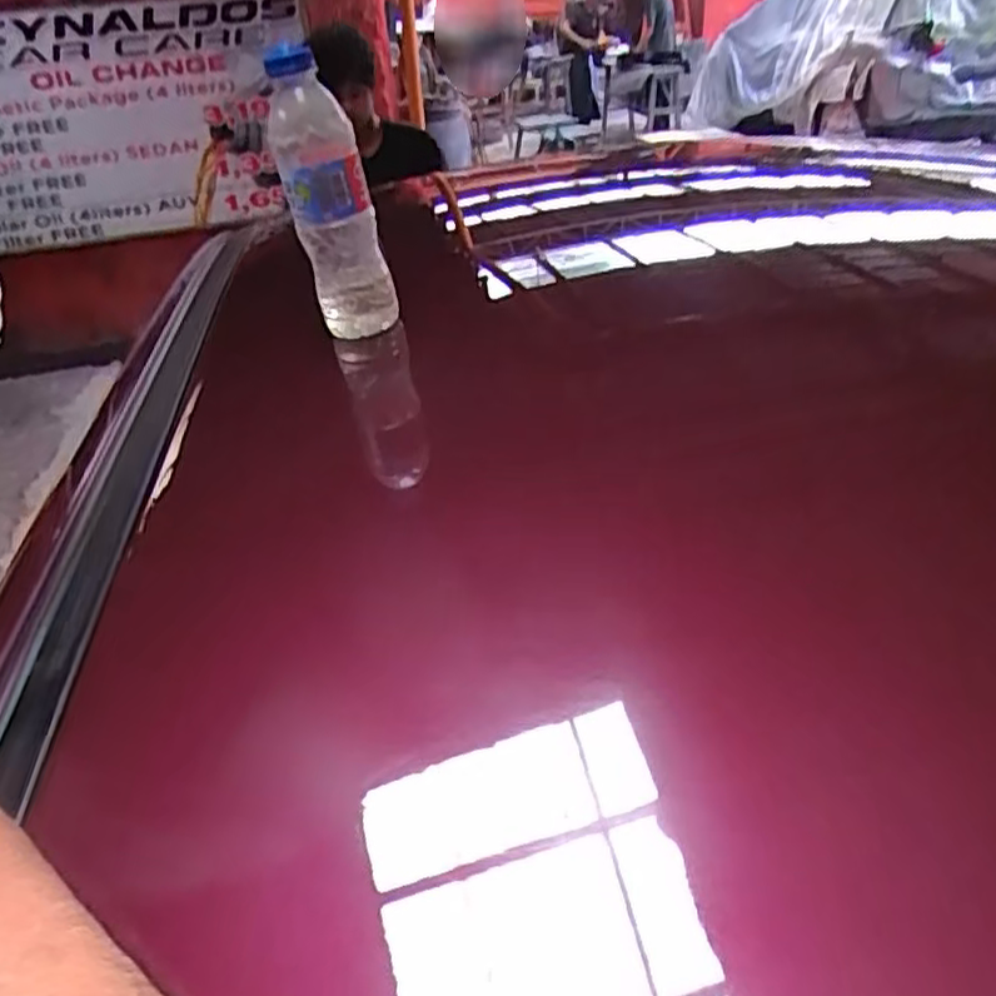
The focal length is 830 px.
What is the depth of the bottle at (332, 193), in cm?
55.8
